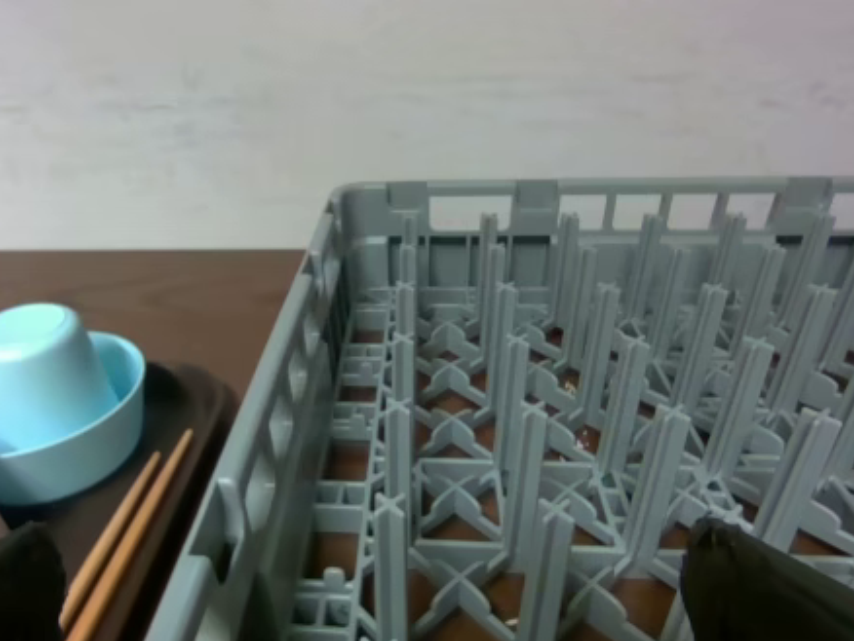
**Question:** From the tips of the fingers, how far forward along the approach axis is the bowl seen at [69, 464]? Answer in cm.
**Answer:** 20.2 centimeters

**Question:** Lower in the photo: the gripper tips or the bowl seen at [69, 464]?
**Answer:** the gripper tips

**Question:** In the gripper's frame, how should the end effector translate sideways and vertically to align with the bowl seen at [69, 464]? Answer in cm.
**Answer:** left by 15.3 centimeters, then down by 12.1 centimeters

